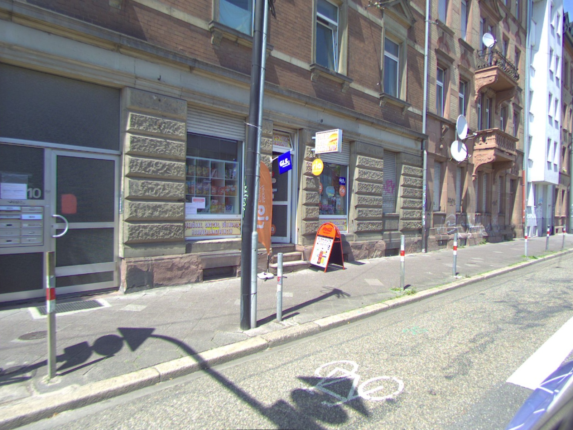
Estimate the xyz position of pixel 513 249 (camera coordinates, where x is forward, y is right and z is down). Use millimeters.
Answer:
(14486, 8795, 1295)

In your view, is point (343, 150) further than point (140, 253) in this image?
Yes

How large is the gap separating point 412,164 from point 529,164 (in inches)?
546

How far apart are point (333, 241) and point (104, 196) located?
5061 mm

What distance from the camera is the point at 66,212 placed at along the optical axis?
17.6 feet

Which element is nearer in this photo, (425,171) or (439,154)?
(425,171)

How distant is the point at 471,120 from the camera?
630 inches

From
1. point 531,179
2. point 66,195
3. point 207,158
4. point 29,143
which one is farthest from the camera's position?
point 531,179

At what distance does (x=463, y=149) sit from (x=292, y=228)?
30.8ft

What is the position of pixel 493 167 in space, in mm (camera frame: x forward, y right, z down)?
(18089, 10099, -2217)

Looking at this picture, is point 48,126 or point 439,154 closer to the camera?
point 48,126

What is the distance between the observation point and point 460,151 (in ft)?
48.2

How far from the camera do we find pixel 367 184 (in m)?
10.6

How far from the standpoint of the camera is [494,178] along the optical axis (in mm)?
18208

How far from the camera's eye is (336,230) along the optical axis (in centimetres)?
1012

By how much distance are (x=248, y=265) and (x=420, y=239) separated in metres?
7.58

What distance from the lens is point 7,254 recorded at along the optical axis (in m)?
4.89

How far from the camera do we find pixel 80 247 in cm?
544

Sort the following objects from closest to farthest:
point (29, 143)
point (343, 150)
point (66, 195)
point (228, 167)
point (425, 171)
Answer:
point (29, 143)
point (66, 195)
point (228, 167)
point (343, 150)
point (425, 171)

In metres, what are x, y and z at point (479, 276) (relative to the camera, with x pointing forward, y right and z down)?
(8.67, 4.50, 1.39)

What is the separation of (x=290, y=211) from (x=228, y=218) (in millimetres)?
1957

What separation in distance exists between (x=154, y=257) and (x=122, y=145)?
1.91 meters

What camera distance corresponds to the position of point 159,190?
6.11 metres
